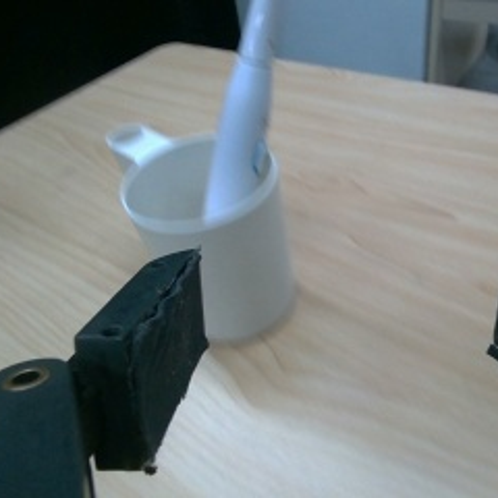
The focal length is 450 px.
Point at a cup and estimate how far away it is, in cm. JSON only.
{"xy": [247, 281], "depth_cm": 23.5}
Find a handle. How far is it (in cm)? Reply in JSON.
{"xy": [133, 140], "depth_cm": 24.7}
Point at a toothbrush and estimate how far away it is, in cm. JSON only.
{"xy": [241, 150], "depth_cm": 21.3}
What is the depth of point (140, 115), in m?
0.482
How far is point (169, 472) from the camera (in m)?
0.215
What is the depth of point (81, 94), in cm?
54.0
